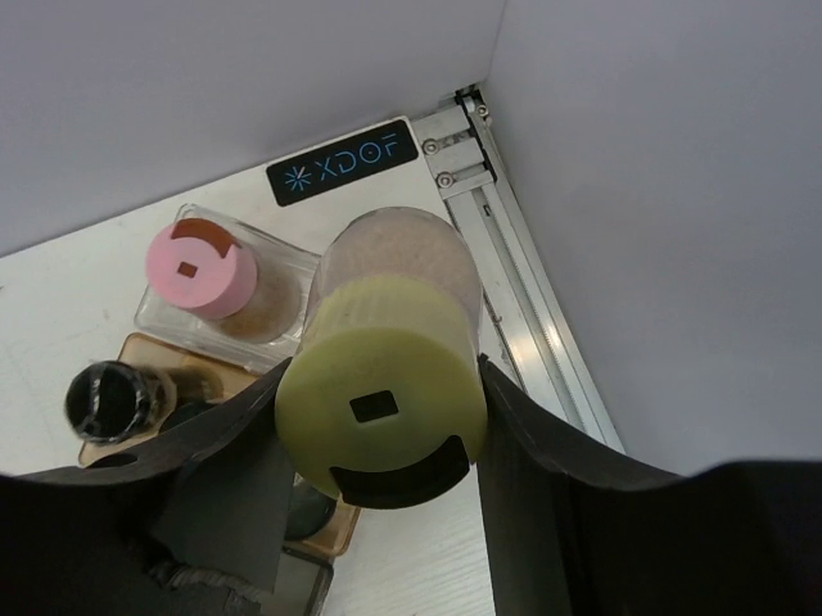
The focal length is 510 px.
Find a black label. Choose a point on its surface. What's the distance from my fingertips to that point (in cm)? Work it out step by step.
Where the fingertips would meet: pixel (389, 371), depth ≈ 14.9 cm
Black label: pixel (310, 173), depth ≈ 37.3 cm
Ahead = object depth − fingertip depth = 37.3 − 14.9 = 22.4 cm
Right of the fingertips ≈ -6.9 cm
Down from the fingertips ≈ -12.2 cm
Distance = √(ahead² + right² + down²) = √(22.4² + (-6.9)² + (-12.2)²) = 26.4 cm
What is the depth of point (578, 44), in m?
0.252
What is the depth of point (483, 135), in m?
0.402
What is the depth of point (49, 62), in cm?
23.0
